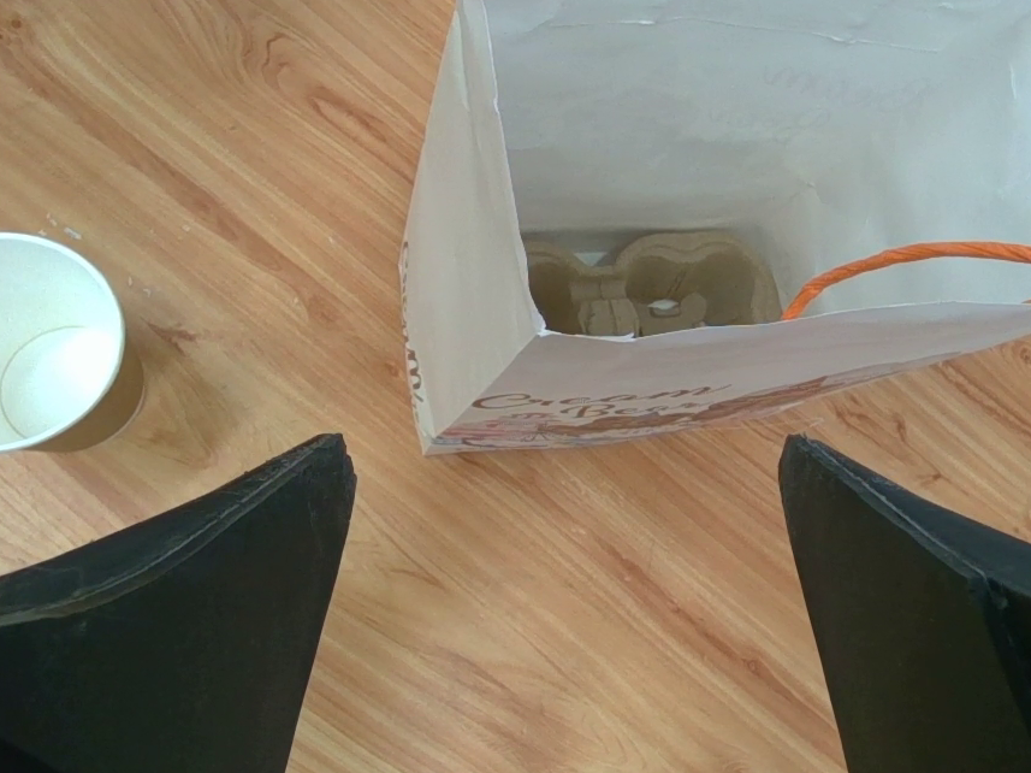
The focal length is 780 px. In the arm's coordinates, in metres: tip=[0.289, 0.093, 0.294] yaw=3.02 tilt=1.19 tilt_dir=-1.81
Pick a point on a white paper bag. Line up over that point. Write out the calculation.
White paper bag: at (818, 96)
Going straight down, the gripper lands at: (419, 547)
Offset right in the image ~ 0.131 m
Offset up in the image ~ 0.168 m
Image right, in the arm's axes = (cos(yaw), sin(yaw)) = (cos(3.02), sin(3.02)) = (-0.993, 0.121)
Image up, in the arm's axes = (-sin(yaw), cos(yaw)) = (-0.121, -0.993)
Move = offset right * image right + offset up * image up = 0.131 * (-0.993, 0.121) + 0.168 * (-0.121, -0.993) = (-0.150, -0.151) m
Goal = tip + move = (0.289, 0.093) + (-0.150, -0.151) = (0.139, -0.058) m
Length of the move = sqrt((-0.150)**2 + (-0.151)**2) = 0.213 m
Lined up already (within 0.02 m)? 0.213 >= 0.02, so no
